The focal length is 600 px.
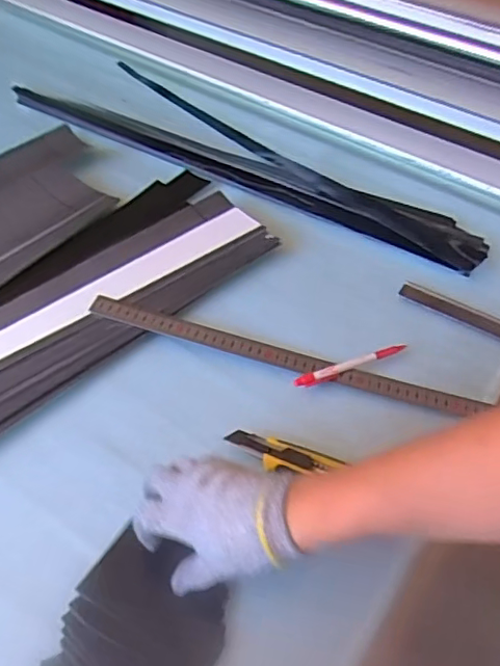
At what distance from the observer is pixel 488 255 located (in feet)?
2.581

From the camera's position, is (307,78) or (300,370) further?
(307,78)

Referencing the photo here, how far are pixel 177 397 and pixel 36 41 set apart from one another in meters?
1.030

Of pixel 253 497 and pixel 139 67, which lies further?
pixel 139 67

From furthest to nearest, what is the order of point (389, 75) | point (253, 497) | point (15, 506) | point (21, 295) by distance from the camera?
point (389, 75) > point (21, 295) > point (15, 506) > point (253, 497)

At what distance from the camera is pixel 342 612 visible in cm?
47.4

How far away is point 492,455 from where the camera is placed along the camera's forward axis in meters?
0.353

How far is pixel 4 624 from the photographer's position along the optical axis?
0.456 meters

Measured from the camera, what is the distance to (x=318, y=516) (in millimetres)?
385

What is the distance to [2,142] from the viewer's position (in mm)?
955

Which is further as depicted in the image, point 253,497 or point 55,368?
point 55,368

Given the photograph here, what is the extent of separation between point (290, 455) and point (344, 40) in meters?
0.651

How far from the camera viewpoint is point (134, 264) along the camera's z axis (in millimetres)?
695

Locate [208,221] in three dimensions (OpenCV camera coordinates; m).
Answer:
(-0.052, -0.140, 0.757)

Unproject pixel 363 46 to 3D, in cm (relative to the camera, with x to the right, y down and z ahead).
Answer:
(16.5, -41.6, 88.2)

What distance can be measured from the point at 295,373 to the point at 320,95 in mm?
622

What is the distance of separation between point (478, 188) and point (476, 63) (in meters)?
0.169

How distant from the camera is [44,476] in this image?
1.750 feet

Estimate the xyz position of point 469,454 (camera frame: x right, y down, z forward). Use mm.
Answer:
(133, 74, 361)

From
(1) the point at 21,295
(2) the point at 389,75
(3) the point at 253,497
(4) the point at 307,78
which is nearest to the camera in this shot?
(3) the point at 253,497

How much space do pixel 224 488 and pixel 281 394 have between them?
18.8 centimetres

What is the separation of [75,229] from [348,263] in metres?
0.346

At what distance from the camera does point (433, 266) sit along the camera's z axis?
29.60 inches
